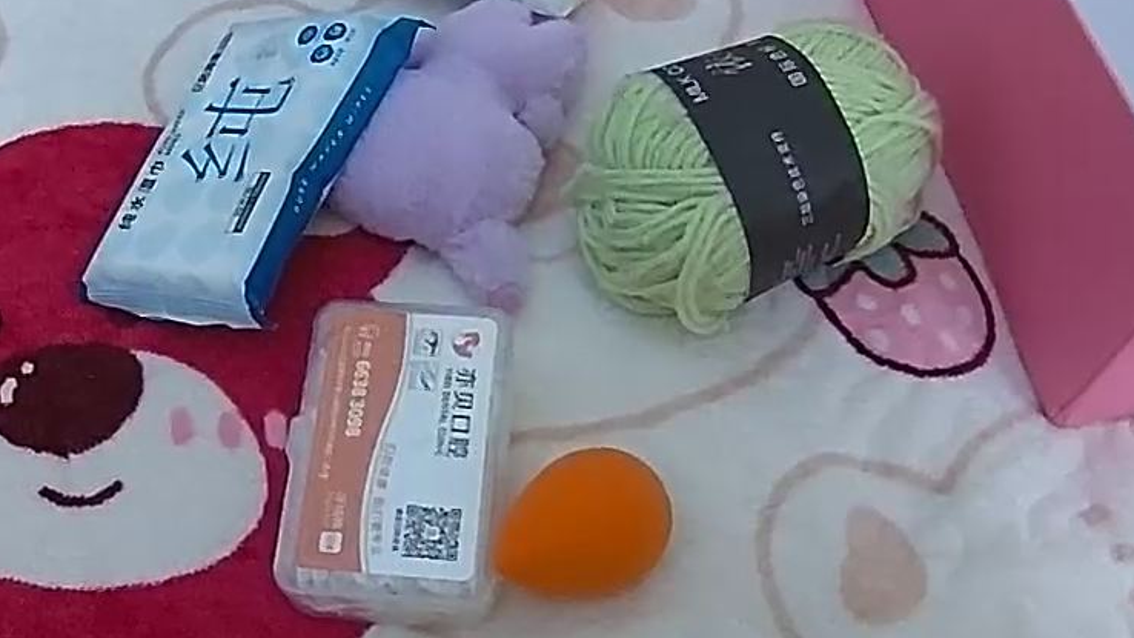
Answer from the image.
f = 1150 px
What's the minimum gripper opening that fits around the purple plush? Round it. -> roughly 6 cm
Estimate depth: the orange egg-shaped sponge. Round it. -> roughly 30 cm
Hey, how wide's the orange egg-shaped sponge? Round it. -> roughly 5 cm
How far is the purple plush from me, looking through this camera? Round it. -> roughly 35 cm
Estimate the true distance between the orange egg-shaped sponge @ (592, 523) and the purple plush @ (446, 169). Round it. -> roughly 13 cm
